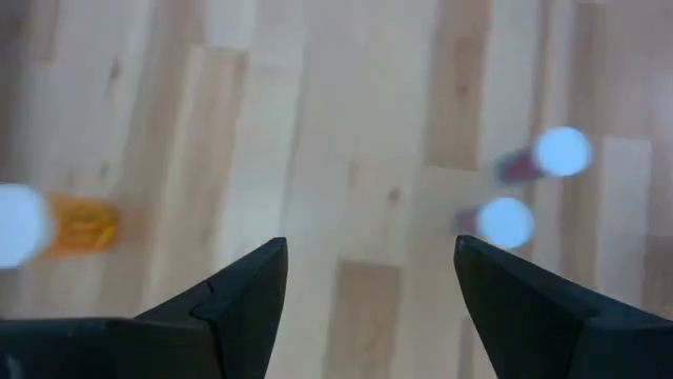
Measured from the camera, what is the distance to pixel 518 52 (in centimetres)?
25.0

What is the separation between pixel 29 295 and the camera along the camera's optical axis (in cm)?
24.6

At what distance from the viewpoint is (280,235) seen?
0.243 m

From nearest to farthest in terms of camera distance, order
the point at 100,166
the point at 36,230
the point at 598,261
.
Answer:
the point at 36,230
the point at 598,261
the point at 100,166

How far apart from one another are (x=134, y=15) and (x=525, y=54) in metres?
0.302

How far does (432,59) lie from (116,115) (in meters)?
0.243

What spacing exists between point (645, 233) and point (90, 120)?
0.411 metres

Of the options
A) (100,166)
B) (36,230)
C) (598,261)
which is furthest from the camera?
(100,166)

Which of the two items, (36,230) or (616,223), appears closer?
(36,230)

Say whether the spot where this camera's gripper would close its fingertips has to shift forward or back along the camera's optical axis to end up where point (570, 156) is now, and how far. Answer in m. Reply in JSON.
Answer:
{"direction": "forward", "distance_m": 0.071}

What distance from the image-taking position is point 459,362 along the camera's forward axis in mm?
230

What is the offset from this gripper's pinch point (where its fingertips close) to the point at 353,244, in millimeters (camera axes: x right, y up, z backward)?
(0, -17, -131)

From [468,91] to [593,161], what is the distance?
3.99 inches

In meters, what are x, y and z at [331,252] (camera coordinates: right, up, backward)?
(-0.006, -0.042, -0.241)

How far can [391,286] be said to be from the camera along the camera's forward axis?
0.237m

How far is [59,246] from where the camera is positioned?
0.197 metres

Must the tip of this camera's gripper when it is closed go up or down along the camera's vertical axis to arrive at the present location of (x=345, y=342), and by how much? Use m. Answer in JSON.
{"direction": "down", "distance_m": 0.084}

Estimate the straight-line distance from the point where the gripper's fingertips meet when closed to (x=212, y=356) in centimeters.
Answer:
6.1

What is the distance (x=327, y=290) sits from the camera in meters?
0.238

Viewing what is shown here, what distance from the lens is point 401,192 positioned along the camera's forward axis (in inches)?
9.57

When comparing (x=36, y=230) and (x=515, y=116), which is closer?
(x=36, y=230)

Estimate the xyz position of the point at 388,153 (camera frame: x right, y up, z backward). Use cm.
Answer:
(3.5, 2.9, -24.6)

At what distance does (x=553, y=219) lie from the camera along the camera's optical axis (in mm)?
237

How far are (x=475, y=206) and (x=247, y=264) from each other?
19.7cm

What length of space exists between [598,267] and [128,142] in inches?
13.78

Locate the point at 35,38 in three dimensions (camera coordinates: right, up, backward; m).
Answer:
(-0.240, 0.121, -0.266)
